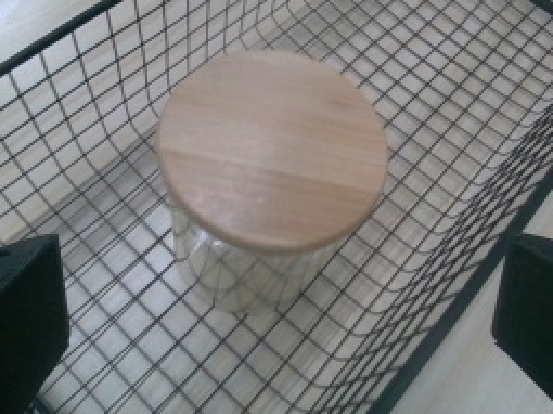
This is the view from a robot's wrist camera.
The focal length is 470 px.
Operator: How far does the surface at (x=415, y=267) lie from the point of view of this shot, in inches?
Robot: around 8.9in
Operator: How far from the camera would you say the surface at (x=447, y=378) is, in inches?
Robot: around 8.1in
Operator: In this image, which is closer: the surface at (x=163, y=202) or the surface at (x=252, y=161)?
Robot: the surface at (x=252, y=161)
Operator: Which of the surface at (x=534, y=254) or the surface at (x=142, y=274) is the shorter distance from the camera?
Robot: the surface at (x=534, y=254)
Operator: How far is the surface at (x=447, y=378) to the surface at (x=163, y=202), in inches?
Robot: around 5.8in
